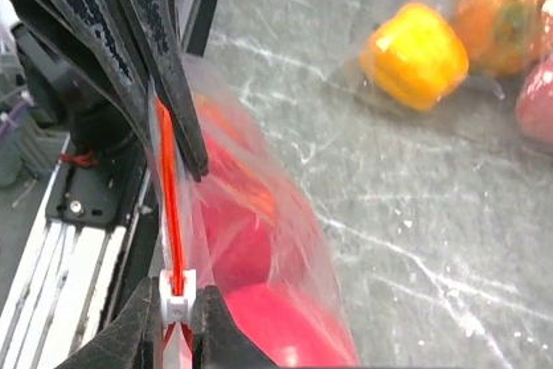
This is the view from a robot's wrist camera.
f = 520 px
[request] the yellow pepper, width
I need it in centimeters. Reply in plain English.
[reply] Approximately 8.0 cm.
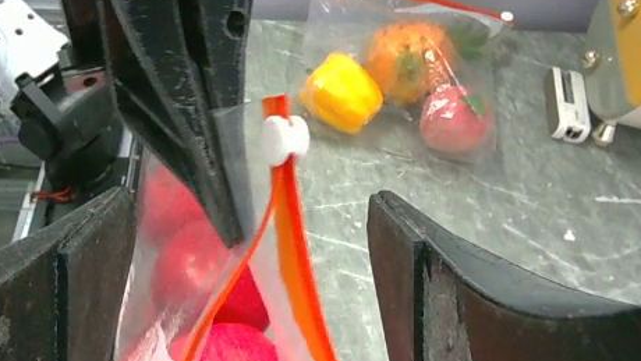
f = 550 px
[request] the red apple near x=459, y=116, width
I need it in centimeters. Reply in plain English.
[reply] Approximately 7.4 cm.
